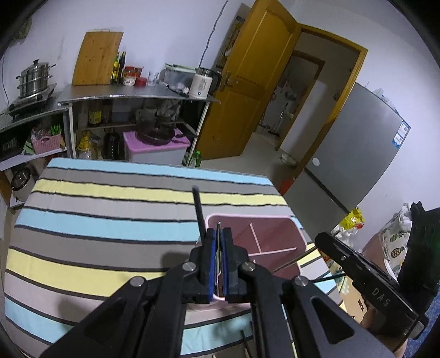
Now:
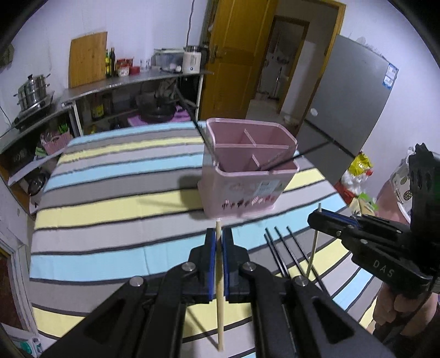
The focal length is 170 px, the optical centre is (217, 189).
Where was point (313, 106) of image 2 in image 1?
[316, 155]
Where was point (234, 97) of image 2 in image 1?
[236, 129]
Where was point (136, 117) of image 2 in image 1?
[132, 133]
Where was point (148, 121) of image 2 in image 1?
[144, 140]
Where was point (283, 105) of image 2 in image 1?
[283, 143]
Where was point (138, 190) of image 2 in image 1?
[114, 263]
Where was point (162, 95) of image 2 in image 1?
[164, 114]
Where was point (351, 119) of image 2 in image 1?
[353, 174]
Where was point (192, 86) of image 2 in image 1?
[196, 110]
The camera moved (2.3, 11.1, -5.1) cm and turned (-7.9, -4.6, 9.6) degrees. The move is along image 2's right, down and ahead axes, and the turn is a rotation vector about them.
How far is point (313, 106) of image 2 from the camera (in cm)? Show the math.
In image 1: (316, 155)
Lens distortion: too large to triangulate
Depth by eye ≈ 97.9 cm
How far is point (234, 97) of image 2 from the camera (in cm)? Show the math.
In image 1: (236, 129)
Lens distortion: too large to triangulate
Depth by eye ≈ 176.4 cm
